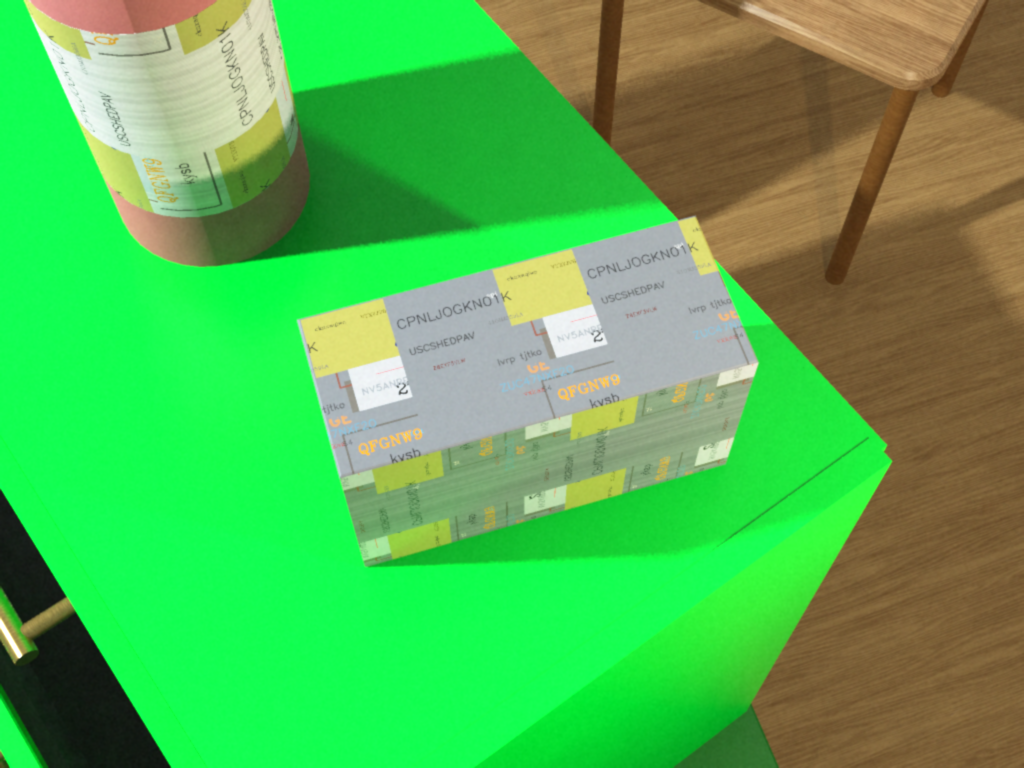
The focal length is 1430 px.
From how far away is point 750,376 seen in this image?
52.0 centimetres

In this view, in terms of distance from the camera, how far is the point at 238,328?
62.3 cm

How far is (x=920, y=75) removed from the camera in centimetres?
160.4

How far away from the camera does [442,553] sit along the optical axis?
0.576 metres

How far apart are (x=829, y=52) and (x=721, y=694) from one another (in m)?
1.014

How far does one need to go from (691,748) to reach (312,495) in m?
0.446

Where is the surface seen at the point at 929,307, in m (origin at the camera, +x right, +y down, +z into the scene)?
(0.582, -0.107, 1.995)

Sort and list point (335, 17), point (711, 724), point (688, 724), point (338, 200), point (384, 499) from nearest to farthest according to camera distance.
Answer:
point (384, 499), point (338, 200), point (335, 17), point (688, 724), point (711, 724)

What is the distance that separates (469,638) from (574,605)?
4.3 centimetres

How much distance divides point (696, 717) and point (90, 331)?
16.49 inches

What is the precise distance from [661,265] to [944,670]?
4.538 ft

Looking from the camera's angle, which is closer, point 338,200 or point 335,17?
point 338,200

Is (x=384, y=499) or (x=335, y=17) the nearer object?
(x=384, y=499)

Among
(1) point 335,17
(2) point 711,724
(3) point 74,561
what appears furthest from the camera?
(2) point 711,724

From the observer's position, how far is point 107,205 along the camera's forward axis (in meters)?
0.652

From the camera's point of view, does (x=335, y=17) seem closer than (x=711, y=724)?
Yes

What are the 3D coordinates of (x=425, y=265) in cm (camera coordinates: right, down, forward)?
(-3.9, -5.3, 63.7)

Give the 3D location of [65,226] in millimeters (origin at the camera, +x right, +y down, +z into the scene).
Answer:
(-202, -71, 647)

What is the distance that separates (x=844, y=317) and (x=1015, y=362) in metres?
0.237

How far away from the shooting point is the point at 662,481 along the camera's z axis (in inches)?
23.15

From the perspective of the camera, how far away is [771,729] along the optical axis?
68.19 inches

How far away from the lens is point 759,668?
84.0 centimetres

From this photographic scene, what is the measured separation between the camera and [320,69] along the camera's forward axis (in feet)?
2.252
